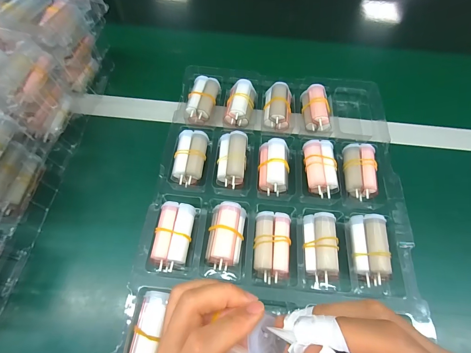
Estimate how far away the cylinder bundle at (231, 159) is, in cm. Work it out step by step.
Endpoints: (236, 130), (232, 189)
Real span ≈ 7.2 cm
Apparent span = √((236 - 232)² + (189 - 130)²) = 59 px
Focal length ≈ 270 px
Distance = focal length · real span / apparent span = 270 · 7.2 / 59 = 32.9 cm
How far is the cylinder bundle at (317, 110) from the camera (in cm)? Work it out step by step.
Endpoints: (312, 84), (322, 131)
Real span ≈ 6.8 cm
Apparent span = √((322 - 312)² + (131 - 84)²) = 48 px
Distance = focal length · real span / apparent span = 270 · 6.8 / 48 = 38.2 cm
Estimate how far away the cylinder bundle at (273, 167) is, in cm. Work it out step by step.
Endpoints: (277, 137), (277, 196)
Real span ≈ 7.1 cm
Apparent span = 196 - 137 = 59 px
Distance = focal length · real span / apparent span = 270 · 7.1 / 59 = 32.5 cm
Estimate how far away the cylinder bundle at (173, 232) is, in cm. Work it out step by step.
Endpoints: (180, 203), (167, 272)
Real span ≈ 7.4 cm
Apparent span = √((180 - 167)² + (272 - 203)²) = 70 px
Distance = focal length · real span / apparent span = 270 · 7.4 / 70 = 28.5 cm
